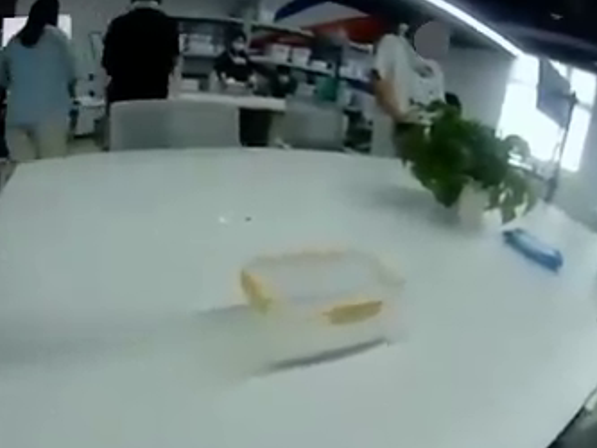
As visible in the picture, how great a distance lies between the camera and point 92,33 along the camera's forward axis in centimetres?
357.3

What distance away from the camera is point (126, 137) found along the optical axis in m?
1.098

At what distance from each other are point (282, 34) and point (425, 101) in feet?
12.004

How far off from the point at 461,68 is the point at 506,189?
5.684m

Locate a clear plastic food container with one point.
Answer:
(320, 301)

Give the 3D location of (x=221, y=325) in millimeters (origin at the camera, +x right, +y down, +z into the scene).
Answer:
(-87, 114, 414)

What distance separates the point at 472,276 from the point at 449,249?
0.354ft

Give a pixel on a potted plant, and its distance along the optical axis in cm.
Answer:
[468, 158], 85.0 cm

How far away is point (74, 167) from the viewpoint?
2.972 feet

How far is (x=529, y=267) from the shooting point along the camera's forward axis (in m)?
0.798

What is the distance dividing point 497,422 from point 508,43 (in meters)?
6.093

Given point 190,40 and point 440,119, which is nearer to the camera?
point 440,119

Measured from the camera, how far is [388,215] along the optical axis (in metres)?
0.886

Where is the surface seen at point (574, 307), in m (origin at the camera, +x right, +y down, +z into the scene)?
(0.611, 0.139, 0.659)

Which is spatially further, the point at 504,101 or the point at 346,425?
the point at 504,101

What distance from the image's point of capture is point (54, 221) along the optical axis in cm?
59.7

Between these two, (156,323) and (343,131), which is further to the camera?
(343,131)

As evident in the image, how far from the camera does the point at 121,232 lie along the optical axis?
0.588m

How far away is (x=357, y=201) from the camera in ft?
3.067
